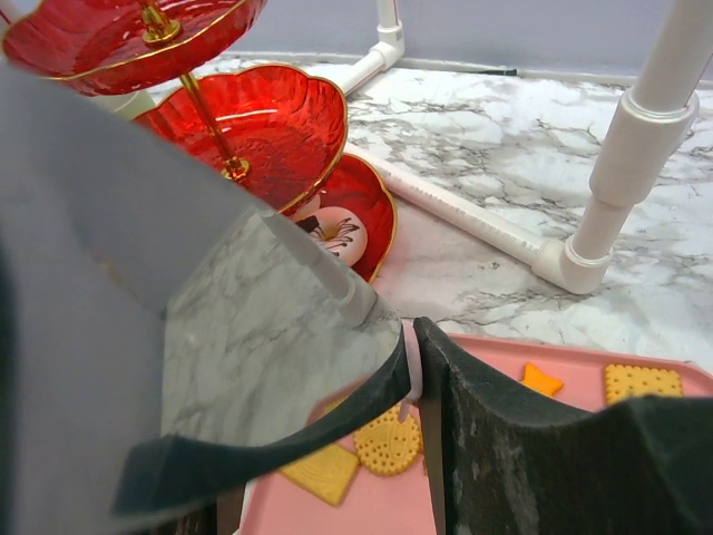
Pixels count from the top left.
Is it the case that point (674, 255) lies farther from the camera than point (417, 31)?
No
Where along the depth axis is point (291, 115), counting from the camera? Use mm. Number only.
364
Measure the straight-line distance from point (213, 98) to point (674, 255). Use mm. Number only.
419
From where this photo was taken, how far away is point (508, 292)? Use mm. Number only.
368
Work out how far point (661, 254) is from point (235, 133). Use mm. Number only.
376
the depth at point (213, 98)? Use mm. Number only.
388
